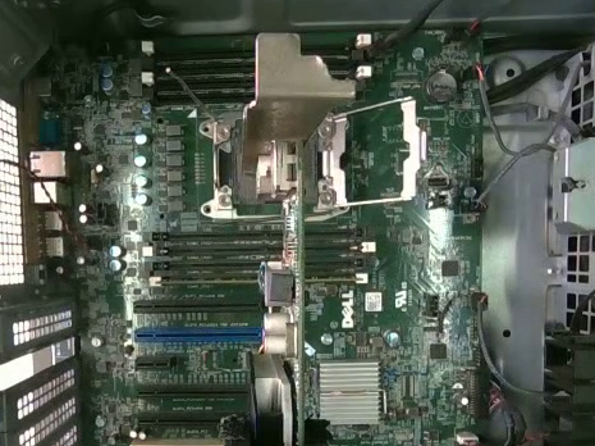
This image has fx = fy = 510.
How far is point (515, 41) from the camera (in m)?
0.348
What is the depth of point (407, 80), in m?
0.342
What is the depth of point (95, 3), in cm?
30.5
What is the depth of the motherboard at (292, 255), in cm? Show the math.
Physical size ≈ 27.9 cm
Endpoints: (75, 260), (479, 251)
Size in the image = √((479 − 75)² + (260 − 251)²) = 404 px
Depth = focal length × physical size ÷ size in the image = 510 × 27.9 ÷ 404 = 35.2 cm
